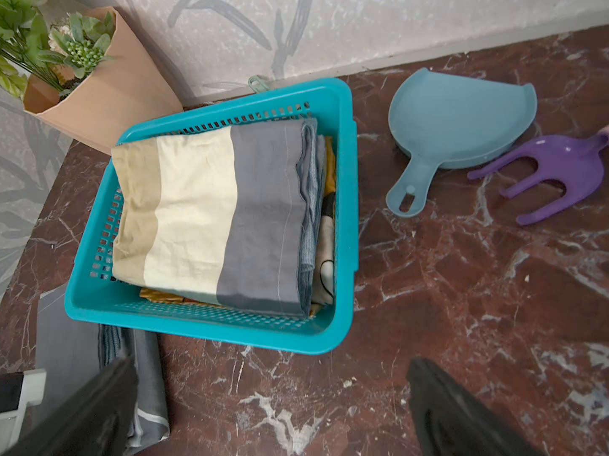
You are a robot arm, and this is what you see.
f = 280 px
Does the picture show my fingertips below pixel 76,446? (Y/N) N
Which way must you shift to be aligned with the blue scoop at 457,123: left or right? right
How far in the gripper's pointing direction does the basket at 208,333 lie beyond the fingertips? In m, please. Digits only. 0.123
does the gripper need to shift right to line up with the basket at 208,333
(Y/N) N
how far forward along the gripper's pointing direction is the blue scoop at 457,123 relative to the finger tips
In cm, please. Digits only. 29.2
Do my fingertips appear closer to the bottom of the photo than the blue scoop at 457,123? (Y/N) Y
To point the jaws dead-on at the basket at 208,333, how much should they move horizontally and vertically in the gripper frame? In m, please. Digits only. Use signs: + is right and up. (-0.061, -0.128)
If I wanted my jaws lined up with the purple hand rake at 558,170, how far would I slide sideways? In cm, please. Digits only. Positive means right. 28.5
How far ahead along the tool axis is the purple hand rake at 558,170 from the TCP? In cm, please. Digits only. 21.0
